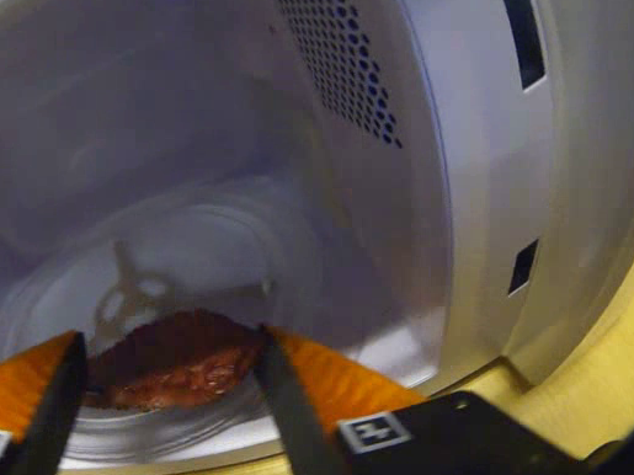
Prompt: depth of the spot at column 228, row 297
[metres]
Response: 0.194 m

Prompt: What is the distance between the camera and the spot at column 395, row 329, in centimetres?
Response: 15.6 cm

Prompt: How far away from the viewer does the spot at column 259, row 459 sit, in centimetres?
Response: 15.7 cm

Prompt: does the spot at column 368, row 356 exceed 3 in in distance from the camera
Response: yes

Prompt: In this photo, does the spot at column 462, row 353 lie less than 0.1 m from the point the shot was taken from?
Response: no

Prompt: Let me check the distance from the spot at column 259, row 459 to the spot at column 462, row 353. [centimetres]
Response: 10.0 cm

